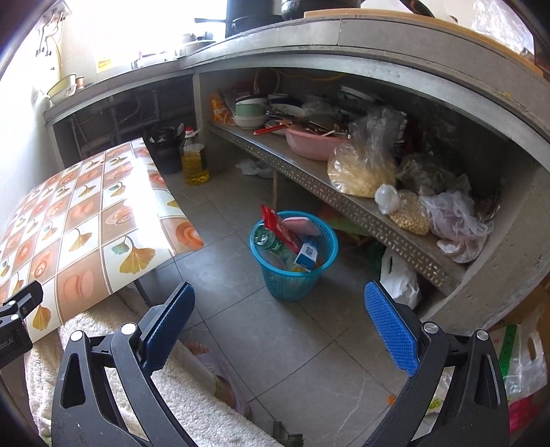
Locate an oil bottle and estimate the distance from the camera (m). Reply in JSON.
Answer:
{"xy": [194, 162], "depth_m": 1.106}

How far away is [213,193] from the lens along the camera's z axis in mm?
1115

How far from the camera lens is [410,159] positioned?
461 millimetres

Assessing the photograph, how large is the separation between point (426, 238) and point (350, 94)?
0.58 metres

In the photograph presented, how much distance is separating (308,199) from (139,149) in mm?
821

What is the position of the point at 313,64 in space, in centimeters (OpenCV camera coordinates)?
(7.0, -35.4, 35.4)

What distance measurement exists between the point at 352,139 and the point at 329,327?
0.56 metres

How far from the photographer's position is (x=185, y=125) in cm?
135.1

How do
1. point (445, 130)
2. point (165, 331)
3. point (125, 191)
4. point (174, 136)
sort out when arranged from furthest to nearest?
1. point (174, 136)
2. point (445, 130)
3. point (125, 191)
4. point (165, 331)

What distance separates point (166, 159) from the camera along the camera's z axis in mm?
1177

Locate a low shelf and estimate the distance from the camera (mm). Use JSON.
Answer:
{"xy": [344, 199], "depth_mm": 513}

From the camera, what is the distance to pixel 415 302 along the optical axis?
45.6 centimetres

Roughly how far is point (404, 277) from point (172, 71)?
149.3 cm

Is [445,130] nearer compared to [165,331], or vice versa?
[165,331]

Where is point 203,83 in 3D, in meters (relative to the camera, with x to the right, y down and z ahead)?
(-0.410, -0.760, 0.872)

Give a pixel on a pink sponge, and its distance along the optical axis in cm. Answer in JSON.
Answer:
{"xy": [301, 225], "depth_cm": 64.0}

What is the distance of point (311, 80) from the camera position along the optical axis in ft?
2.91

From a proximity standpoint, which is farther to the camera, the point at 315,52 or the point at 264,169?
the point at 264,169

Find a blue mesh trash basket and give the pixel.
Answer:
(295, 275)

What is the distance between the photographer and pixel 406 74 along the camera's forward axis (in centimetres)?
22.7

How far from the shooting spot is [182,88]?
1177 mm

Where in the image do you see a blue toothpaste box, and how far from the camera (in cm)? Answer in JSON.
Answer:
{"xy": [307, 256], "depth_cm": 49.8}
